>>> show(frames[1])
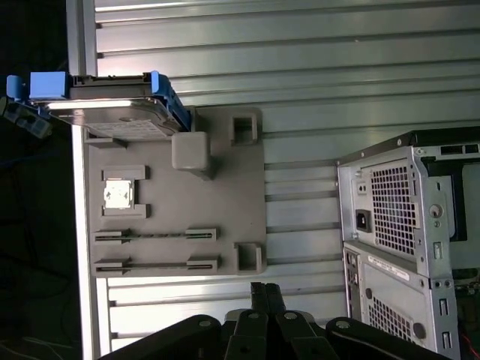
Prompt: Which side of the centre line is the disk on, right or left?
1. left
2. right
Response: 1

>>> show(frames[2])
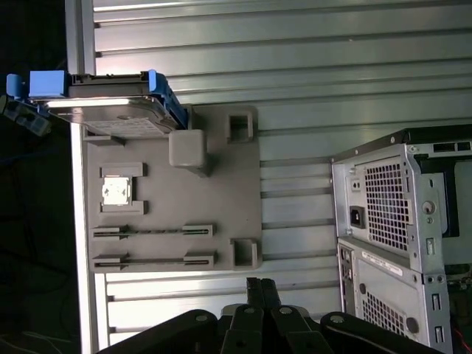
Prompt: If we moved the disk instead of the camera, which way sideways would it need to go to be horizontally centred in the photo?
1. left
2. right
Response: 2

